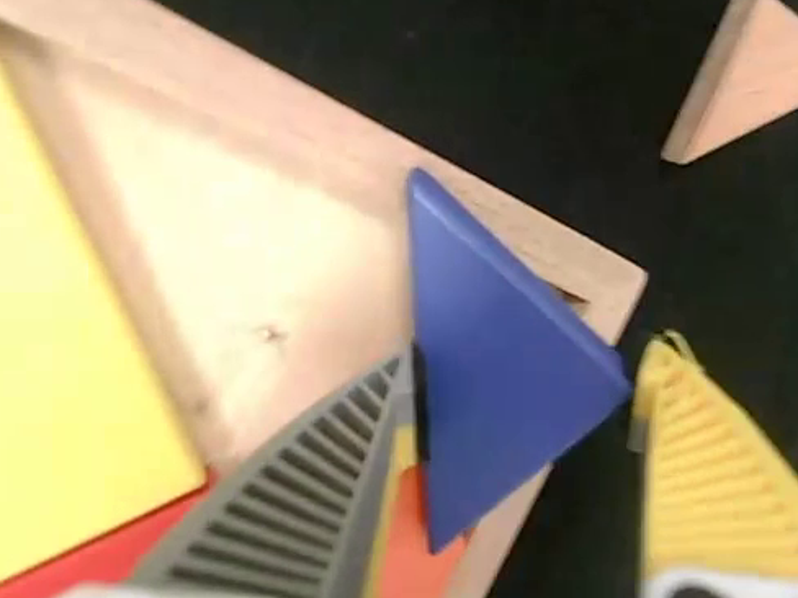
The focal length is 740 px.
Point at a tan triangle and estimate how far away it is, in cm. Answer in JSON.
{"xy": [767, 66], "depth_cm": 14.6}
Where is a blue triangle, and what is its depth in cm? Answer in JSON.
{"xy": [520, 379], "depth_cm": 12.2}
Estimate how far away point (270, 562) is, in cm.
8.3
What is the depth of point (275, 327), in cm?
12.2
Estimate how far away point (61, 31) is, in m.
0.098
